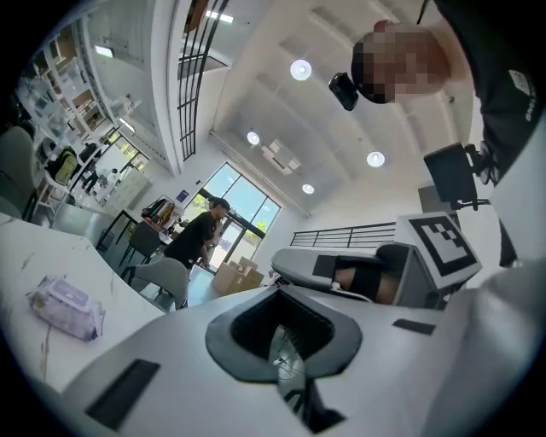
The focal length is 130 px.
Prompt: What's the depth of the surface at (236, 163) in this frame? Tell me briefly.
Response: Maybe 19.0 ft.

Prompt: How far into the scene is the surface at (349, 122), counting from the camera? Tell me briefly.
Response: Estimated at 10.1 ft.

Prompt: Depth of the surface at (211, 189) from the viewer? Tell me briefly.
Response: 17.1 ft, roughly.

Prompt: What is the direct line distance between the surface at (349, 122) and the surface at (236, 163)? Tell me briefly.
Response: Around 16.3 ft.

